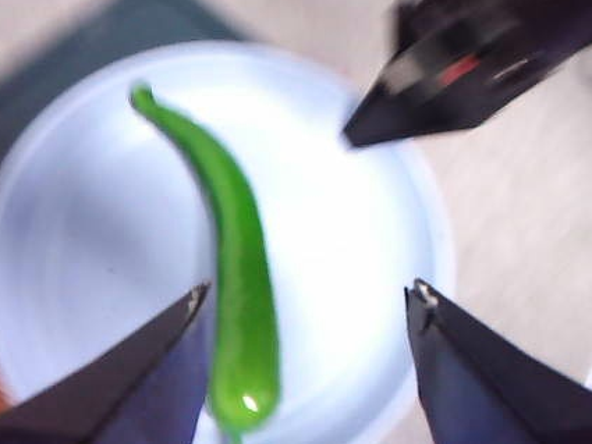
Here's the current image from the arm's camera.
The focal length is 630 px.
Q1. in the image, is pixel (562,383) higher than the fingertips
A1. No

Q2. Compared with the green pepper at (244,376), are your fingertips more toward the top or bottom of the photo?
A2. Top

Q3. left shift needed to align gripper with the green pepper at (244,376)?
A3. Yes

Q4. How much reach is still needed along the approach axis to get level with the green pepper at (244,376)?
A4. About 3.7 inches

